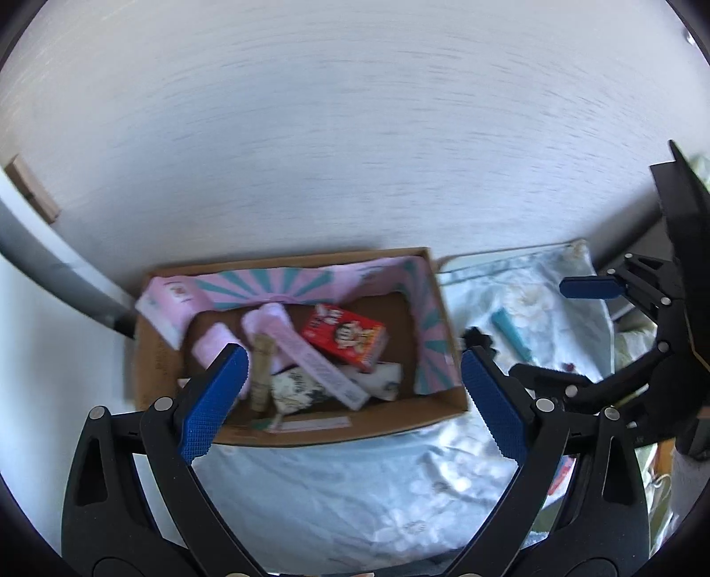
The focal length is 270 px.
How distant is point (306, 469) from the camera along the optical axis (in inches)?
10.79

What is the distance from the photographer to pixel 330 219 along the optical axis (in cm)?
25.7

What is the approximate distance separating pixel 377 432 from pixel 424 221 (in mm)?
223

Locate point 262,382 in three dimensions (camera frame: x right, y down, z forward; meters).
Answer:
(-0.109, 0.111, 0.299)

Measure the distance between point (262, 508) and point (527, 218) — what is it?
519mm

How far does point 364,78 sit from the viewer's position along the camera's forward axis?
0.144 metres

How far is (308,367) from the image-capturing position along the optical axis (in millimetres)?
300

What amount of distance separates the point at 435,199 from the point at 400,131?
0.094m

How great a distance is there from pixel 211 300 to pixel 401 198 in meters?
0.255

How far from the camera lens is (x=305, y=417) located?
27.6 centimetres

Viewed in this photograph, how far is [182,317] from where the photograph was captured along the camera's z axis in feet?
1.007

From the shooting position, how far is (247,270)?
277 mm

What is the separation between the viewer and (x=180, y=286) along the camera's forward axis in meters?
0.283

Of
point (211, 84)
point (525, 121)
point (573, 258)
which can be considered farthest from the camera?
point (573, 258)

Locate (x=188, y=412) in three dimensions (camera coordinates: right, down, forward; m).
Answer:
(-0.051, 0.038, 0.067)

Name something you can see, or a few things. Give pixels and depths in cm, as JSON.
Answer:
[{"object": "teal tube", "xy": [513, 333], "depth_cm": 35.9}, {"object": "floral cloth", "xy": [355, 488], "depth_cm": 26.5}, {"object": "long pink package", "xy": [311, 362], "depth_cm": 30.1}, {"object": "red carton", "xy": [344, 338], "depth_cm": 30.3}, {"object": "tan tube", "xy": [261, 371], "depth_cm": 30.3}, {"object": "cardboard box", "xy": [444, 406], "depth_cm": 25.7}]

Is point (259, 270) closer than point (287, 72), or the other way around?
point (287, 72)

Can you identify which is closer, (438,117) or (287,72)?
(287,72)
